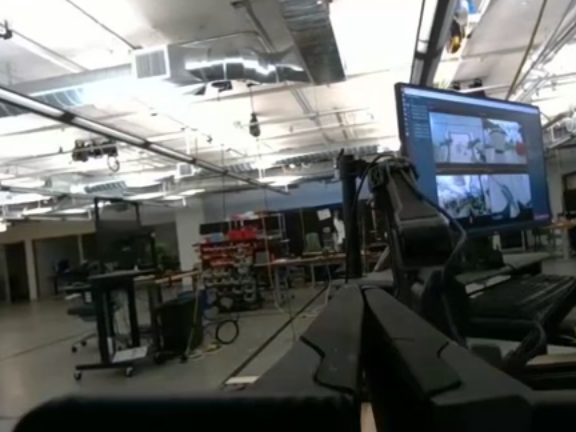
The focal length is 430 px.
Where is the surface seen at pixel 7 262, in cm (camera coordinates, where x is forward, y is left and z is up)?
(508.1, 315.1, -52.3)

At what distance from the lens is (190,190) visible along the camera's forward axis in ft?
16.523

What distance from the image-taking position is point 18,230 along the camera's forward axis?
16.712 ft

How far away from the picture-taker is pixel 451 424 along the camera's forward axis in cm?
5.0

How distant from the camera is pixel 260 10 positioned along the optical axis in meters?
3.066

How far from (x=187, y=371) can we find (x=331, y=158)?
9.657 feet

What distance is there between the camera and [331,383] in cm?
5.9

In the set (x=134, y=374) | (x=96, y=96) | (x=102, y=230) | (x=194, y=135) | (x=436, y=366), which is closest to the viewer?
(x=436, y=366)

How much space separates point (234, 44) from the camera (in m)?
3.438

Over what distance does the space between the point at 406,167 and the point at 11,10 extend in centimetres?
333.2

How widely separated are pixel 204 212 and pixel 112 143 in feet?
4.017

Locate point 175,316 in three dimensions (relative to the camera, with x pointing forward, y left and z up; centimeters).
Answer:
(336.1, 85.6, -77.3)

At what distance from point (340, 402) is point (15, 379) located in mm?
3822

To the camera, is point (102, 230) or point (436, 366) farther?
point (102, 230)

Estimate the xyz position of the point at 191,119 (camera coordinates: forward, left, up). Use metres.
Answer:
(4.649, 1.003, 1.011)

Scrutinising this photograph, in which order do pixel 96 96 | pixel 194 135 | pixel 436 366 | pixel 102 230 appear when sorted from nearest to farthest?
1. pixel 436 366
2. pixel 96 96
3. pixel 102 230
4. pixel 194 135

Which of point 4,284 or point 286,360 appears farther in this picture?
point 4,284

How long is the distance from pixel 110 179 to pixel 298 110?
2.249 metres

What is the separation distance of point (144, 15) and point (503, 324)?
3157mm

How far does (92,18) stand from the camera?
121.15 inches

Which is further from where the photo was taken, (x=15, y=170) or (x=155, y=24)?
(x=15, y=170)

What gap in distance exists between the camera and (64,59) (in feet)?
11.601

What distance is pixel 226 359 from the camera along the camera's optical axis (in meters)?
2.998
